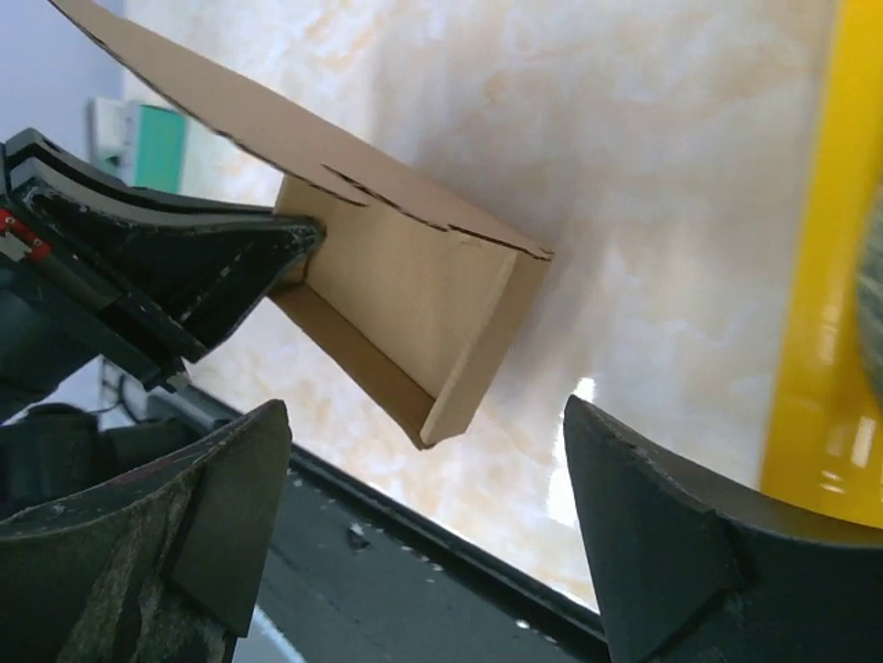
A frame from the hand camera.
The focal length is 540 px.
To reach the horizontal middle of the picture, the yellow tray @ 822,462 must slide left.
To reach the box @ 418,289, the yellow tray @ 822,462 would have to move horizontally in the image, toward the left.
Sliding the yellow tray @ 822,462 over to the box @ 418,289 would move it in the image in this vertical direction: up.
